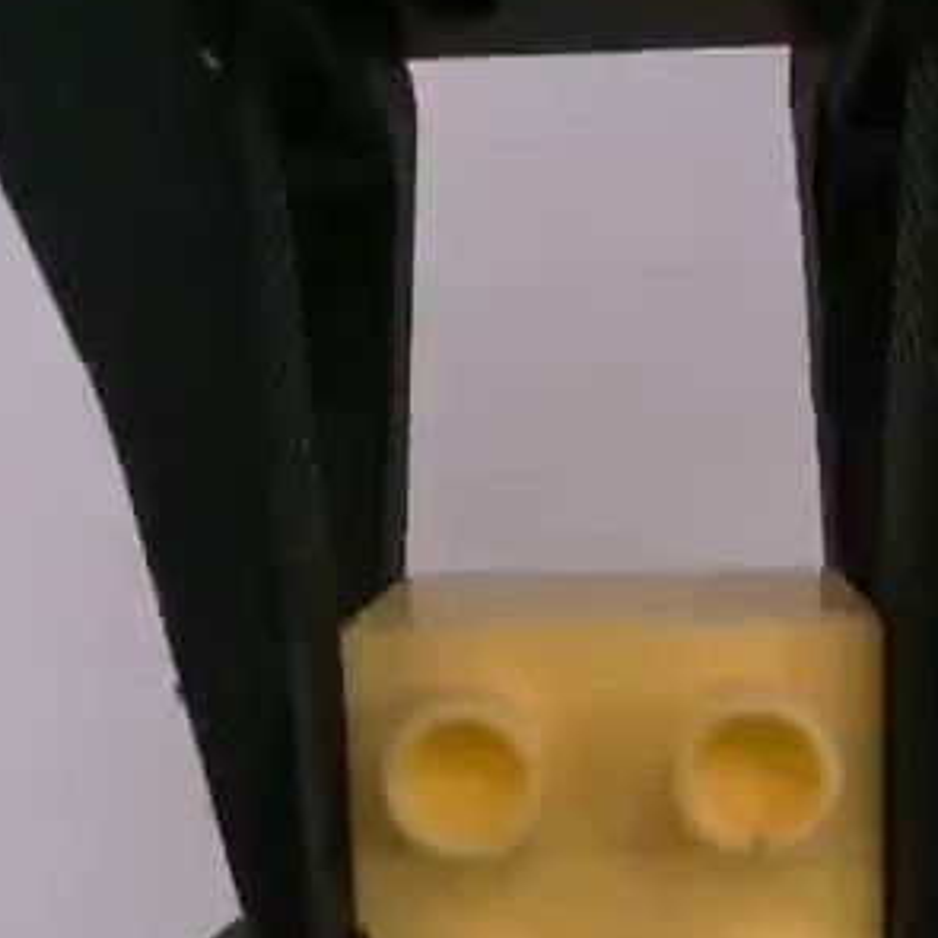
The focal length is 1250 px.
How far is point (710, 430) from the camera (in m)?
0.345
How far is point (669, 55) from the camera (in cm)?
41.9
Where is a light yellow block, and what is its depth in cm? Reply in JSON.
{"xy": [615, 777], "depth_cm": 7.2}
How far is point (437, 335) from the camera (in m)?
0.362
